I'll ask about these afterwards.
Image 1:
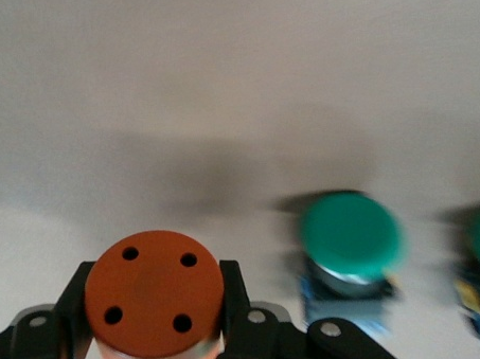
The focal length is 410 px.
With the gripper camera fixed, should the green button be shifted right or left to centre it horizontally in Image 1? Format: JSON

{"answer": "left"}

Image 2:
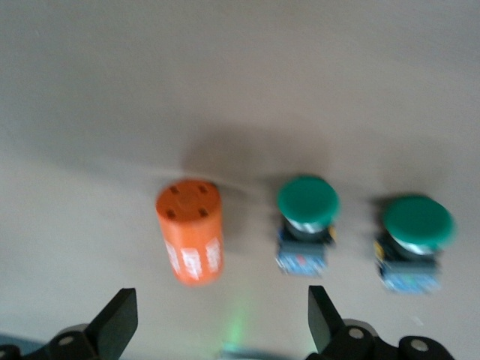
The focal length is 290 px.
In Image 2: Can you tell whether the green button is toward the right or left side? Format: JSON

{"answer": "right"}

